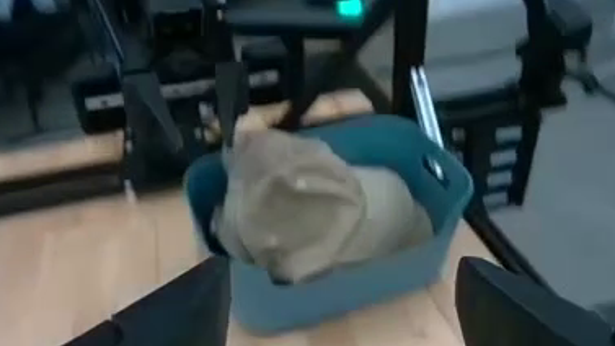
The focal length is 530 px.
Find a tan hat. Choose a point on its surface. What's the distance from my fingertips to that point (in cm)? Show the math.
Where the fingertips would meet: at (347, 283), depth ≈ 11.0 cm
Tan hat: at (294, 203), depth ≈ 52.8 cm
Forward = object depth - fingertip depth = 52.8 - 11.0 = 41.8 cm
Right of the fingertips ≈ -1.4 cm
Down from the fingertips ≈ -0.7 cm
Straight-line distance = √(forward² + right² + down²) = √(41.8² + (-1.4)² + (-0.7)²) = 41.8 cm
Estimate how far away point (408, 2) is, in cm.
69.0
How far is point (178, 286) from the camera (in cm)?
8.8
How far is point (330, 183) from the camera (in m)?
0.55
